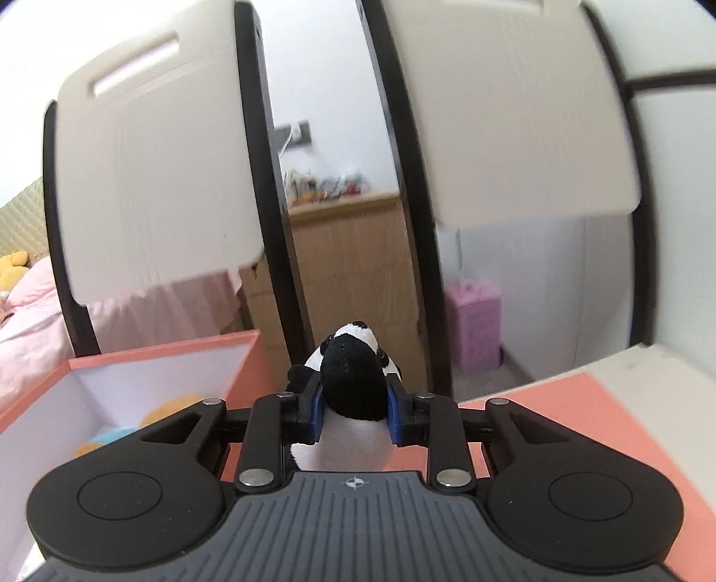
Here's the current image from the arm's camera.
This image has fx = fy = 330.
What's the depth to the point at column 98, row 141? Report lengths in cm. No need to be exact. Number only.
27
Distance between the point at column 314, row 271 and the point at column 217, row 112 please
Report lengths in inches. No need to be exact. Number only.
20
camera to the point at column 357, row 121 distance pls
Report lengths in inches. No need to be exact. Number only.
41
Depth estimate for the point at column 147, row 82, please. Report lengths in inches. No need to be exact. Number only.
10
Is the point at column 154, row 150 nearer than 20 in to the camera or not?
Yes
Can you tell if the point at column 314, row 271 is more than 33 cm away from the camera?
Yes
